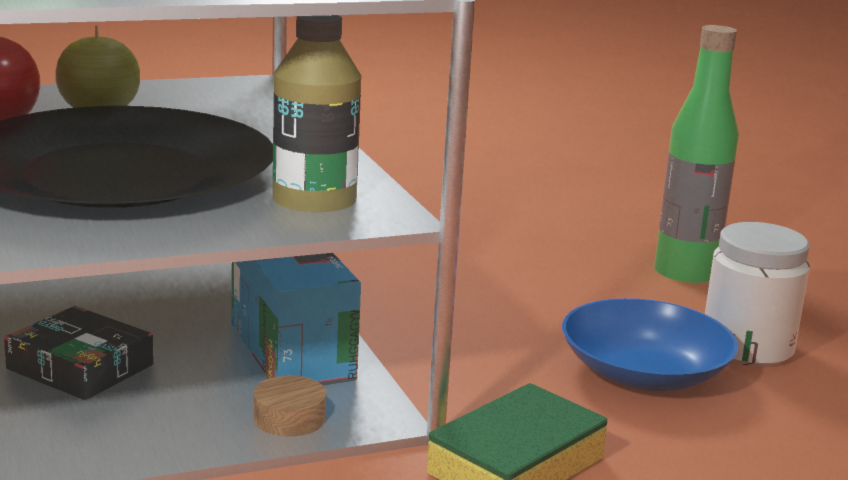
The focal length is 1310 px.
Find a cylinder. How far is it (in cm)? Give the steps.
Pixel: (289, 405)
Endpoints: (253, 406), (325, 406)
Size in pixels = 325 − 253 = 72 px
True size ≈ 4.9 cm
Depth = focal length × true size ÷ size in pixels = 1310 × 4.9 ÷ 72 = 89.2 cm
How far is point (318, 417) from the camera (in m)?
0.904
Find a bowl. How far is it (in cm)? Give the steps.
Pixel: (649, 343)
Endpoints: (564, 334), (734, 355)
Size in pixels = √((734 − 564)² + (355 − 334)²) = 171 px
True size ≈ 13.2 cm
Depth = focal length × true size ÷ size in pixels = 1310 × 13.2 ÷ 171 = 101.1 cm
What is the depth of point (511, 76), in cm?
189.4
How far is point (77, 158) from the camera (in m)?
0.938
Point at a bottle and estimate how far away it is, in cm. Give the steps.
Pixel: (316, 120)
Endpoints: (273, 112), (359, 113)
Size in pixels = √((359 − 273)² + (113 − 112)²) = 86 px
True size ≈ 5.7 cm
Depth = focal length × true size ÷ size in pixels = 1310 × 5.7 ÷ 86 = 86.8 cm
